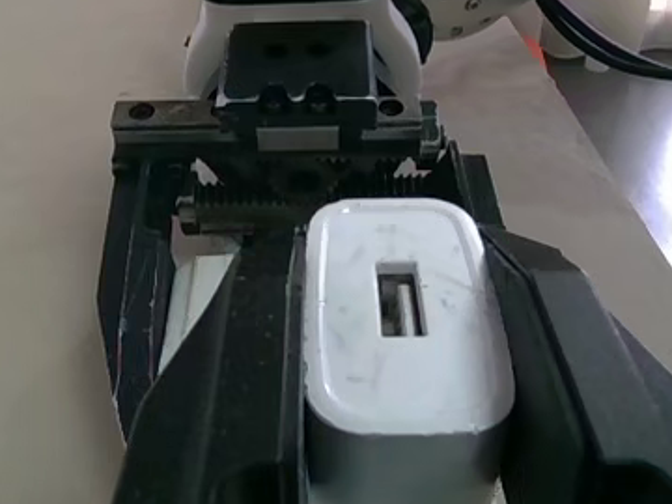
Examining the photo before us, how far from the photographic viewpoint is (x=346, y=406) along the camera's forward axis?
7.3 cm

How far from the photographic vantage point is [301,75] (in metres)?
0.157

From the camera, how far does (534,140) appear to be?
0.848ft

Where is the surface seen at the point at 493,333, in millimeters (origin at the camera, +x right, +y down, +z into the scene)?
(17, 8, 79)

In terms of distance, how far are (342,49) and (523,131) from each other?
0.120 m

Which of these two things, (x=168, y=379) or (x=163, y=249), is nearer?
(x=168, y=379)

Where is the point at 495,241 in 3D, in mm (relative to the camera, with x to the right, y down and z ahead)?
(19, -1, 90)

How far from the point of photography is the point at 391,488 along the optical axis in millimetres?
77

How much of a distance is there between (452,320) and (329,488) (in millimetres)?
22

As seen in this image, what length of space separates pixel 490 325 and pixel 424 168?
0.308 feet

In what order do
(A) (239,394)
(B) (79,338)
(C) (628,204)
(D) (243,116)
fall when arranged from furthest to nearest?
1. (C) (628,204)
2. (B) (79,338)
3. (D) (243,116)
4. (A) (239,394)

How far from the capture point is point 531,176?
244 millimetres

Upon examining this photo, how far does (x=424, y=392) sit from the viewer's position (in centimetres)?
7.4

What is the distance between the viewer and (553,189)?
0.237 m

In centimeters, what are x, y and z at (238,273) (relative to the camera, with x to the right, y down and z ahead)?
(-1.1, 0.2, 8.4)

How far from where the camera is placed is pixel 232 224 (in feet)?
0.547

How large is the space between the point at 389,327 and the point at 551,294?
18 mm

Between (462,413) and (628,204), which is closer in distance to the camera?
(462,413)

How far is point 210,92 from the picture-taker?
0.653 ft

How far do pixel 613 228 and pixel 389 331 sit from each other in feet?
0.524

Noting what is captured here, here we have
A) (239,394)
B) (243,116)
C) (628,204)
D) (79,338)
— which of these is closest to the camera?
(239,394)

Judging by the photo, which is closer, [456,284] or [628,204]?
[456,284]

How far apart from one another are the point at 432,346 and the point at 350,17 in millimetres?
112
